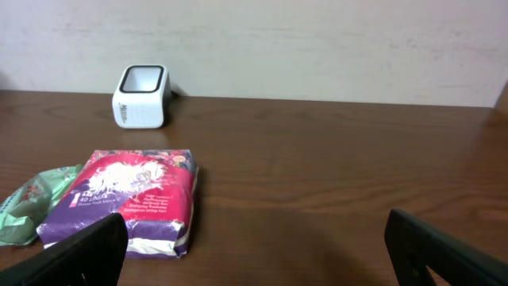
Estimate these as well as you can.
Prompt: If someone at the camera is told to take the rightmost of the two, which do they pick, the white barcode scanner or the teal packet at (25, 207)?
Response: the white barcode scanner

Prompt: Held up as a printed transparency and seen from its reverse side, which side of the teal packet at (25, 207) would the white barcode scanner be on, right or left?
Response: left

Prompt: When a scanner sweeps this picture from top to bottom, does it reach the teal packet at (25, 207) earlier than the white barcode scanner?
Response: no

